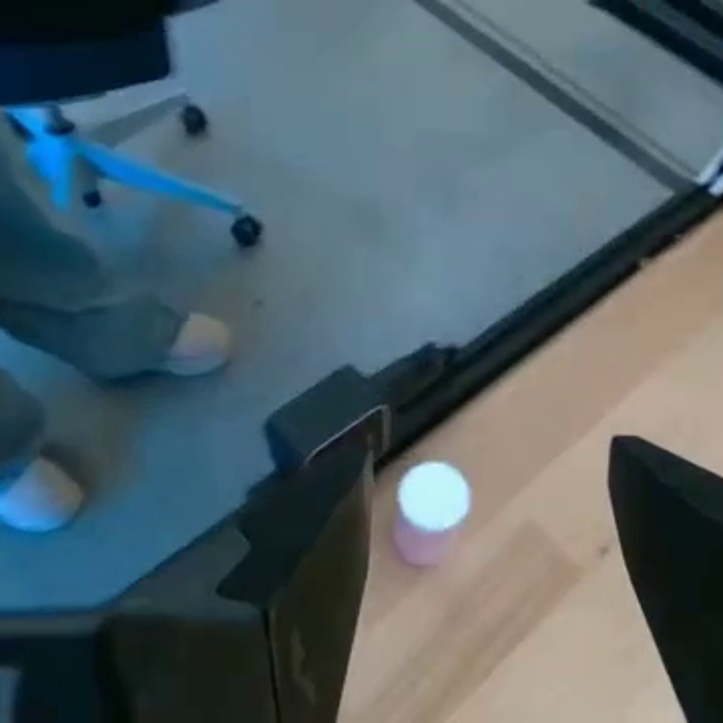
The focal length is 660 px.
> how far the white cap at (x=432, y=485) from the shoe at (x=35, y=505)
(A) 159cm (B) 244cm (C) 103cm (D) 376cm
(C)
> which one closer to camera, the shoe at (x=35, y=505) or the white cap at (x=432, y=485)?
(A) the white cap (B) the shoe
(A)
> Grasp planning: width of the white cap at (x=432, y=485)? I need it in cm.
3cm
